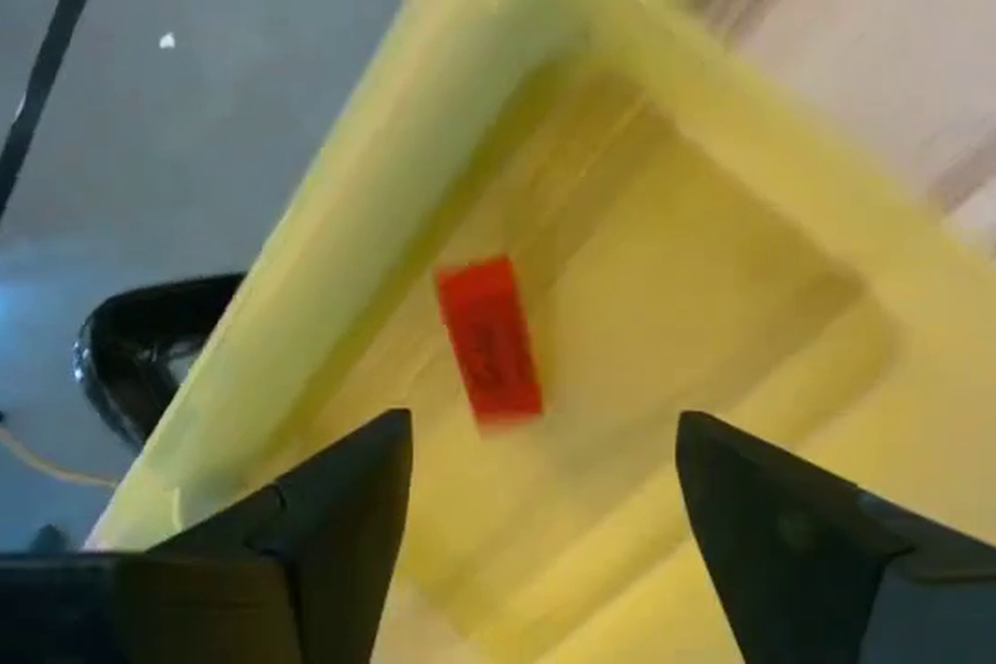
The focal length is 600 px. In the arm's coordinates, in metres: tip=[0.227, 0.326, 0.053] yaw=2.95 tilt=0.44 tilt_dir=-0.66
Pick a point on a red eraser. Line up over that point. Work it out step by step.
Red eraser: at (489, 342)
Going straight down, the gripper lands at: (621, 377)
Gap right in the image ≈ -0.034 m
Gap up in the image ≈ 0.010 m
Image right, in the arm's axes = (cos(yaw), sin(yaw)) = (cos(2.95), sin(2.95)) = (-0.982, 0.190)
Image up, in the arm's axes = (-sin(yaw), cos(yaw)) = (-0.190, -0.982)
Move = gap right · image right + gap up · image up = -0.034 · (-0.982, 0.190) + 0.010 · (-0.190, -0.982) = (0.031, -0.016) m
New position = tip + move = (0.227, 0.326) + (0.031, -0.016) = (0.258, 0.310) m
Length of the move = √(0.031² + (-0.016)²) = 0.035 m
Lined up before the move (within 0.02 m)? 0.035 ≥ 0.02, so no
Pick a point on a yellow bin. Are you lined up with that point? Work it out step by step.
Yellow bin: at (683, 332)
Going straight down, the gripper lands at: (621, 377)
Gap right in the image ≈ 0.016 m
Gap up in the image ≈ 0.013 m
Image right, in the arm's axes = (cos(yaw), sin(yaw)) = (cos(2.95), sin(2.95)) = (-0.982, 0.190)
Image up, in the arm's axes = (-sin(yaw), cos(yaw)) = (-0.190, -0.982)
Move = gap right · image right + gap up · image up = 0.016 · (-0.982, 0.190) + 0.013 · (-0.190, -0.982) = (-0.018, -0.010) m
New position = tip + move = (0.227, 0.326) + (-0.018, -0.010) = (0.209, 0.316) m
Length of the move = √((-0.018)² + (-0.010)²) = 0.021 m
Lined up (within 0.02 m)? 0.021 ≥ 0.02, so no
